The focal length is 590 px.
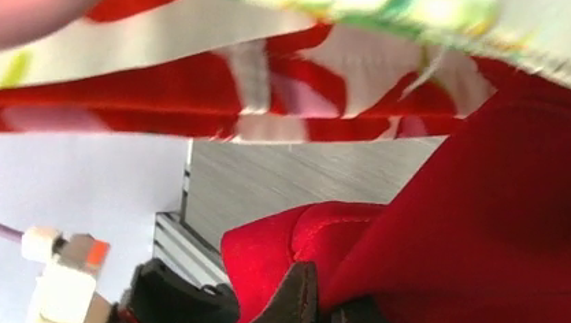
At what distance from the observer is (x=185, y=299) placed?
16.68 inches

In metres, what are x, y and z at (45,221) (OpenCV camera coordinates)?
(-0.319, 0.081, 0.816)

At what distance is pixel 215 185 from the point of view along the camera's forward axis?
75.1 cm

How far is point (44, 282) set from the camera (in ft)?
1.13

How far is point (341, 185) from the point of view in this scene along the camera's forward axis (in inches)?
21.32

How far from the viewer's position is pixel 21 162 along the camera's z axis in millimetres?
777

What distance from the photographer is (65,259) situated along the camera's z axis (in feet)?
1.15

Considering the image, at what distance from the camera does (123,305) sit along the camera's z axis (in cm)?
38.6

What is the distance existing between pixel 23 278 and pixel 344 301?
2.646ft

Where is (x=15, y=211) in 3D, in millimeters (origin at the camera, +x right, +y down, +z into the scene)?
(-347, 66, 791)

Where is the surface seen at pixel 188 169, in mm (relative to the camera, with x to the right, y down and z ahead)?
(-136, 12, 858)

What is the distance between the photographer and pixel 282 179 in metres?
0.62

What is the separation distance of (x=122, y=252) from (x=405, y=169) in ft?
1.83

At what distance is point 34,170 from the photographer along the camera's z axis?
2.591 ft
